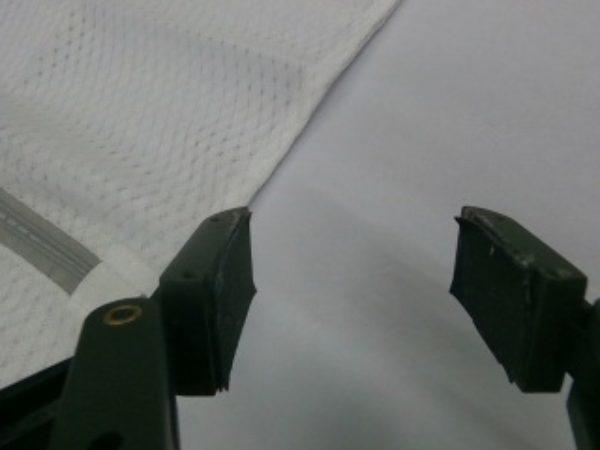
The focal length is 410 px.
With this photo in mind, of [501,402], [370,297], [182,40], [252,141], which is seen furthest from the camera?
[182,40]

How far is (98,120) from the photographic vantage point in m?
0.189

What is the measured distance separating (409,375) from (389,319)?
0.057 feet

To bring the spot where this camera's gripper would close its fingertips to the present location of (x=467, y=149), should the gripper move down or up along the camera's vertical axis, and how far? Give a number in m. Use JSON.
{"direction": "up", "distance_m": 0.034}

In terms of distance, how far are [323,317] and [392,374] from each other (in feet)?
0.090

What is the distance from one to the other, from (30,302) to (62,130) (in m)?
0.077

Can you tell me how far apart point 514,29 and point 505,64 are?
0.020 metres

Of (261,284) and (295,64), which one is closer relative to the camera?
(261,284)

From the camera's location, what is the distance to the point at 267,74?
177mm

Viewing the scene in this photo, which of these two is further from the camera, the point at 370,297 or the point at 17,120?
the point at 17,120

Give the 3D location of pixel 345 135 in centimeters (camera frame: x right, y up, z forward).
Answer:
(1.8, 3.5, 15.8)

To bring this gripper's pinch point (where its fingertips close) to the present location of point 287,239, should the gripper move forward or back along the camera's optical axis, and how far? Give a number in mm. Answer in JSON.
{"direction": "forward", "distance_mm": 34}

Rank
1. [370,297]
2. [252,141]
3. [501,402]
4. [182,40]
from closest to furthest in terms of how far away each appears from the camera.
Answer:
[501,402], [370,297], [252,141], [182,40]

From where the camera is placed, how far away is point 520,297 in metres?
0.069

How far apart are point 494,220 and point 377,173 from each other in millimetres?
67

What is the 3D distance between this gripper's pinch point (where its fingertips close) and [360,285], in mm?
25

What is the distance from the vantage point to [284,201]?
15.2 centimetres

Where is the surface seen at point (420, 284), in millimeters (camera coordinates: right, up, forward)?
(39, -19, 128)

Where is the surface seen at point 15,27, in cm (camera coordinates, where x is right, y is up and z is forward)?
(-15.2, 10.7, 23.0)

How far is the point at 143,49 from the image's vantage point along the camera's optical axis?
0.201 meters

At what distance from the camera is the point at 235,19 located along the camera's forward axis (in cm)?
19.7

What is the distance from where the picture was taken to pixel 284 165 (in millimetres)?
158

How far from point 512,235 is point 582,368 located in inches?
1.05

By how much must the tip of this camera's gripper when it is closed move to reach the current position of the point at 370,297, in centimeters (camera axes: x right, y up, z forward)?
(0.5, -1.7, 1.9)

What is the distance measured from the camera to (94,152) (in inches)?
7.00

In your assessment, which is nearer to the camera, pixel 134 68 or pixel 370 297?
pixel 370 297

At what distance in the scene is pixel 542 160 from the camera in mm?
136
